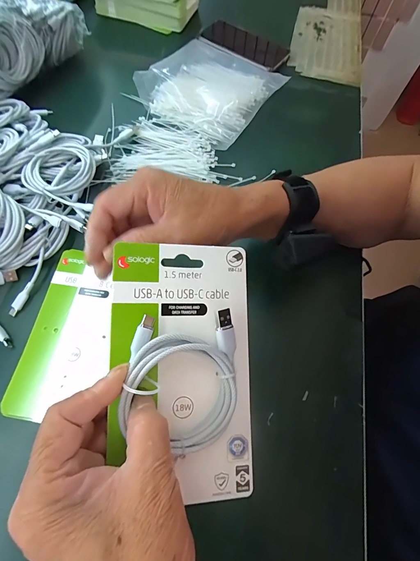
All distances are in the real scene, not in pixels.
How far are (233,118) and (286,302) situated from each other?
0.28m

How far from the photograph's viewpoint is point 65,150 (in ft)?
1.19

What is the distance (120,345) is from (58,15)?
0.50 meters

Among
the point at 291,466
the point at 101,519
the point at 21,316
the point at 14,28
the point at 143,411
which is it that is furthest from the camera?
the point at 14,28

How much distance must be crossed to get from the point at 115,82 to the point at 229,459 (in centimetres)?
63.1

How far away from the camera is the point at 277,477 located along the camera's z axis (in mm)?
282

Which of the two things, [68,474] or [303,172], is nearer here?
[68,474]

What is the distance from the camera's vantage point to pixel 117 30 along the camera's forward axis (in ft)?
1.87

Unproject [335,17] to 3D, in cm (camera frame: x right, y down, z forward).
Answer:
(24.3, -50.9, 57.1)

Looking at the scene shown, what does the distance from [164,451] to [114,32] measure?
726mm

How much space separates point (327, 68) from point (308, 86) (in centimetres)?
5.6

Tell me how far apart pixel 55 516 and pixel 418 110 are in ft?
6.49

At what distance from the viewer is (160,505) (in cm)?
14.7

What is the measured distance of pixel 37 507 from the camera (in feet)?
0.45

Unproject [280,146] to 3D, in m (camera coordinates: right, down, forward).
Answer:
(0.116, -0.222, 0.488)

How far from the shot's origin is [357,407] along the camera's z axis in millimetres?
299

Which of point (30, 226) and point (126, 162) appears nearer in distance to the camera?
point (30, 226)

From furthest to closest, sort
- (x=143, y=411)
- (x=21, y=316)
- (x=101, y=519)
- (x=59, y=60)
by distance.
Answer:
(x=59, y=60), (x=21, y=316), (x=143, y=411), (x=101, y=519)

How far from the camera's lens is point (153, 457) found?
160 millimetres

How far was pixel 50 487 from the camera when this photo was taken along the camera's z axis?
0.14 metres

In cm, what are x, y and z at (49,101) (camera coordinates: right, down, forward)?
(-30.8, -34.2, 56.4)

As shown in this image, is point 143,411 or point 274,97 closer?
point 143,411

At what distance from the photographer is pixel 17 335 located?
31.6cm
